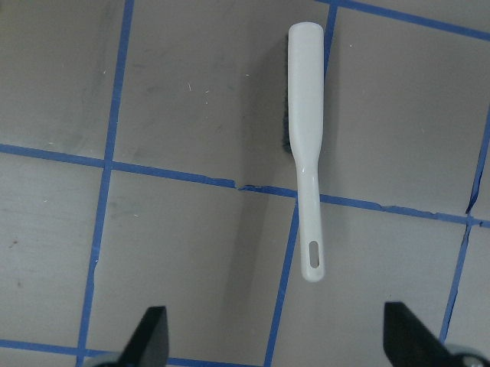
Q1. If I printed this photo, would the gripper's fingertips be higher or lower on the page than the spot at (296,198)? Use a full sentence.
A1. The gripper's fingertips are lower in the photo.

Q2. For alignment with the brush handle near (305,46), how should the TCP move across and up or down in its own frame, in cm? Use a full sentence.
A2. In the tool frame, pointing the fingers straight at the brush handle near (305,46) calls for a shift of 4.8 centimeters to the right and 18.2 centimeters up.

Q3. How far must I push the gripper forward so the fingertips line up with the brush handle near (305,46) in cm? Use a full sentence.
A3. Depth-wise, along the approach, the brush handle near (305,46) lies in front of the fingers by 23.9 centimeters.

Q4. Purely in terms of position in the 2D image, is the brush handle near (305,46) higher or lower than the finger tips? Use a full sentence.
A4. The brush handle near (305,46) is higher in the 2D image.

